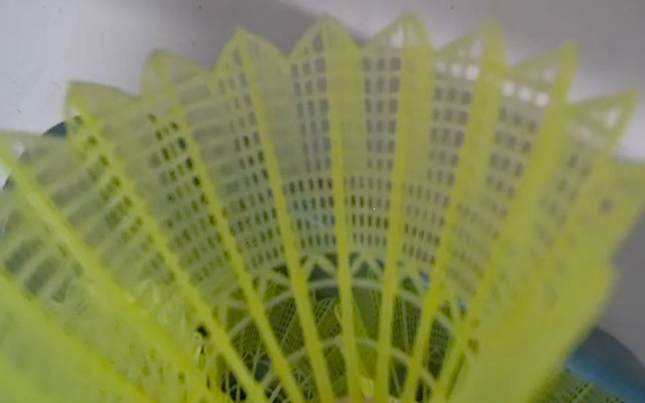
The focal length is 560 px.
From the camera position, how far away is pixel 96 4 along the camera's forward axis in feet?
0.761

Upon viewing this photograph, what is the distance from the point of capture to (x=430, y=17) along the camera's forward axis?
0.194 m

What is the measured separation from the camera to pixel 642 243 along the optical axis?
0.627ft

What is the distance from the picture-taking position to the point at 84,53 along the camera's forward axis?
0.781ft

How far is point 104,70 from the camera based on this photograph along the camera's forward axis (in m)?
0.237
